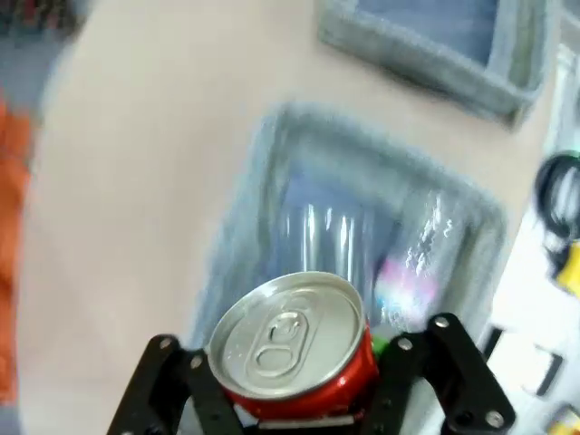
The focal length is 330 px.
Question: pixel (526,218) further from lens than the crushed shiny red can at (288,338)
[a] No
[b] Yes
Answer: b

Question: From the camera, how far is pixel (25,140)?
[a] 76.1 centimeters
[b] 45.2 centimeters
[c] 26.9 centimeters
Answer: b

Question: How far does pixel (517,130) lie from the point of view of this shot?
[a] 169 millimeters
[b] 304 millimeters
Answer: b

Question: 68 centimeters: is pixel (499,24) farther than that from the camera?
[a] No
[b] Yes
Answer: a

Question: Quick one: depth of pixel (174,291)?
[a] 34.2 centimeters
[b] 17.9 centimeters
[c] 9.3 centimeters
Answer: a

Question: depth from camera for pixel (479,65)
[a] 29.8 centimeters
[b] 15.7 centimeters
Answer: a

